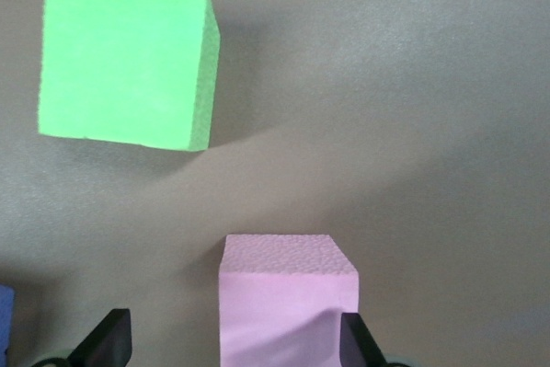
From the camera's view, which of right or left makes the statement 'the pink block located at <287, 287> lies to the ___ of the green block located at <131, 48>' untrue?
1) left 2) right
1

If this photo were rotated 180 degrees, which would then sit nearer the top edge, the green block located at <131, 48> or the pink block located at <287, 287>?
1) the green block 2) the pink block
2

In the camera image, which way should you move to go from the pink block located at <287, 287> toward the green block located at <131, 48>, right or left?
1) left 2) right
1

